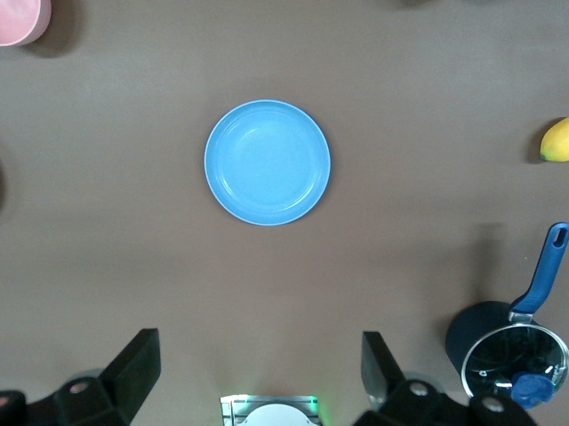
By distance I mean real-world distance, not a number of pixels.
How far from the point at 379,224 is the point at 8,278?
2.250ft

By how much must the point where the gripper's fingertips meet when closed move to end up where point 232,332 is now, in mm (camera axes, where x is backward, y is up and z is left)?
(-486, -164, 92)

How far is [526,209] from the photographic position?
57.3cm

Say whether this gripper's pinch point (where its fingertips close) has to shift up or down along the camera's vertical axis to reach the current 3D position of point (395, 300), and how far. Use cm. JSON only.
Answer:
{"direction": "down", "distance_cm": 9.7}

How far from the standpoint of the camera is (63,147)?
0.570 m

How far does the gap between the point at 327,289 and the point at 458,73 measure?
1.352 ft

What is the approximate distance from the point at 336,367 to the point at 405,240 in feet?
0.936

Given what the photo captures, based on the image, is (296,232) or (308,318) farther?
(308,318)

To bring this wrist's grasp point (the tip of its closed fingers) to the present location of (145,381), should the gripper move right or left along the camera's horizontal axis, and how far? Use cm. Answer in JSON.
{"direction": "left", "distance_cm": 4.5}

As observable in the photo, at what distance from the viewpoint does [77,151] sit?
57.1 centimetres

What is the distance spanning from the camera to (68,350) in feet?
2.206

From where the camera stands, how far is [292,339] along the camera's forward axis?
0.650 meters

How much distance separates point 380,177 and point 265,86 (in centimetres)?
23.4

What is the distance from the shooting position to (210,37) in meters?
0.520

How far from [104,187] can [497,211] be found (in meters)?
0.668

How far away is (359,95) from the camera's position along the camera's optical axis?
535 mm

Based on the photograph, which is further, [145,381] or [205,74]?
[205,74]

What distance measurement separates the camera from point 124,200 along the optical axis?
1.936 feet

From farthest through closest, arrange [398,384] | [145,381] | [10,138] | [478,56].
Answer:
[10,138], [478,56], [145,381], [398,384]

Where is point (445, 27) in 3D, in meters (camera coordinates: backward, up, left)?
(-0.506, 0.279, -0.237)

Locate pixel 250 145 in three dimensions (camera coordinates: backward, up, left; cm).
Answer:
(-55.1, 11.0, 5.8)

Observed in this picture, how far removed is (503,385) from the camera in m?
0.578

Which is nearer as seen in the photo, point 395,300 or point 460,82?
point 460,82

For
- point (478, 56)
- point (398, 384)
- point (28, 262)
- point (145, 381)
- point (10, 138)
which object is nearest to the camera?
point (398, 384)

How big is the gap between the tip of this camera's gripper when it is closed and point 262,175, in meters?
0.418

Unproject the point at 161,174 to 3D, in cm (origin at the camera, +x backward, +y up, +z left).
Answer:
(-57.7, 6.7, 21.1)

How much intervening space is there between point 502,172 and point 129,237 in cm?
64.4
